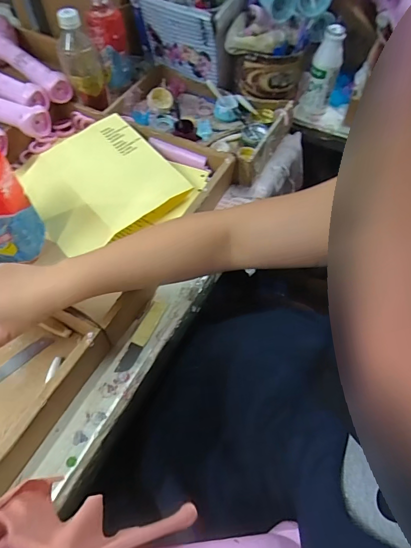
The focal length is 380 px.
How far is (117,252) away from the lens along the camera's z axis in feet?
1.267

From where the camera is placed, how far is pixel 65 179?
57.3 cm

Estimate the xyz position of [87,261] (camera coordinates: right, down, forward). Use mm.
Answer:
(-121, -12, 385)

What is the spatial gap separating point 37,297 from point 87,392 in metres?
0.137

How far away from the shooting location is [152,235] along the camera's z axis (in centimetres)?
39.7

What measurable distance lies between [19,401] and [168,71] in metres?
0.658

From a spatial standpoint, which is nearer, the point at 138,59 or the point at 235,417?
the point at 235,417

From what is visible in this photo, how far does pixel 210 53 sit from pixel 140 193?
309 mm

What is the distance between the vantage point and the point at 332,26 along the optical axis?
2.090 ft

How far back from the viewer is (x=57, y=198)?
567mm

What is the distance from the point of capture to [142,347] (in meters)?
0.476

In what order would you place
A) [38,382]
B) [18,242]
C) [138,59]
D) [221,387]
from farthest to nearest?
1. [138,59]
2. [221,387]
3. [18,242]
4. [38,382]

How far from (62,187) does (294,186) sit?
1.488 ft

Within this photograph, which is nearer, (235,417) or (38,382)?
(38,382)

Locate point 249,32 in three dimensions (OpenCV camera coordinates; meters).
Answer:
(0.076, -0.416, 0.651)

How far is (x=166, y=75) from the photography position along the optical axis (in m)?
0.762

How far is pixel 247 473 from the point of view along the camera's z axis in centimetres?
46.3

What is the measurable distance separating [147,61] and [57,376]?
65.3cm

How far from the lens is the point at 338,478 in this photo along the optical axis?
0.269 meters

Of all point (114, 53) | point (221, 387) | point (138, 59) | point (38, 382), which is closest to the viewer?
point (38, 382)

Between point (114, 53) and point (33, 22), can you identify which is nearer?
point (114, 53)

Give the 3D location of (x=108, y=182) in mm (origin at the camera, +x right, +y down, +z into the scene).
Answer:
(-149, -141, 580)

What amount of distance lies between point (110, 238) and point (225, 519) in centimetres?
38.2
